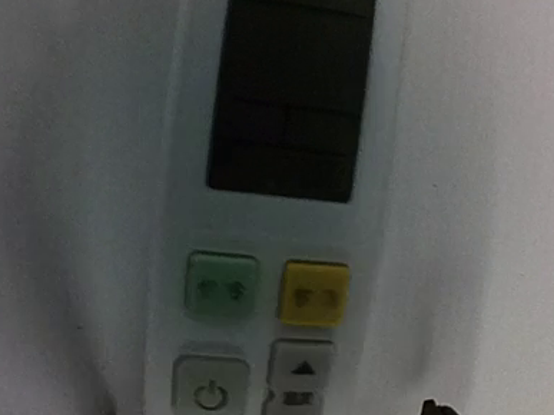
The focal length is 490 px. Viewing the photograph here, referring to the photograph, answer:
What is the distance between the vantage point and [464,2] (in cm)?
8.9

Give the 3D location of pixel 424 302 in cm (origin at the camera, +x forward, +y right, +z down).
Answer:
(9.9, 3.1, 2.0)

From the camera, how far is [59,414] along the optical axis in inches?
3.68

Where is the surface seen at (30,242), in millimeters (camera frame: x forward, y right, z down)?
(86, -47, 7)

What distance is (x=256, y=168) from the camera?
8.2 cm

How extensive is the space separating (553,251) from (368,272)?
47mm

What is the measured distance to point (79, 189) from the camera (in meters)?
0.086

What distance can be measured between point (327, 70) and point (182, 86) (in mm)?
24

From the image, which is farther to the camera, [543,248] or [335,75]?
[543,248]

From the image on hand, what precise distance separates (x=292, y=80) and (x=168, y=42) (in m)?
0.024

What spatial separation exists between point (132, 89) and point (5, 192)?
3.2 centimetres

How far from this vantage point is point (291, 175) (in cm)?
8.3

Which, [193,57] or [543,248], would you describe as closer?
[193,57]

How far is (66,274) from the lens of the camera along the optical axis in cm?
8.8

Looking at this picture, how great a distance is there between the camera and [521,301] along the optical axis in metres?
0.103

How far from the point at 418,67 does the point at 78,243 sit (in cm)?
7.3

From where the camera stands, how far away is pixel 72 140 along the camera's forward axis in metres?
0.084

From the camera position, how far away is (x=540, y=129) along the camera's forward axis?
0.315ft

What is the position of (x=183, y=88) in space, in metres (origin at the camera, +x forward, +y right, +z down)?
(0.078, -0.015, -0.019)

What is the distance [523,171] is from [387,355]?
0.049 meters
